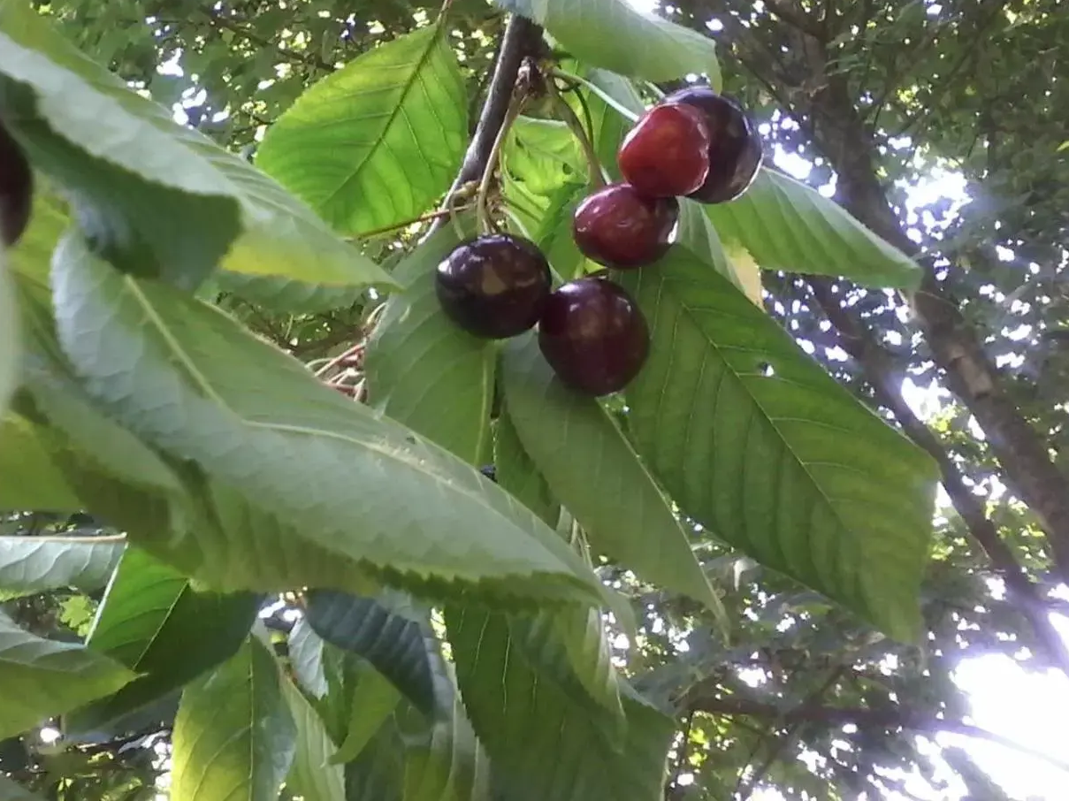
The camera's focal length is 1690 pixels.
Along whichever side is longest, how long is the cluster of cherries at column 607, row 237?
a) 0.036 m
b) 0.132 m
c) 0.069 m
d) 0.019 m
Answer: c) 0.069 m
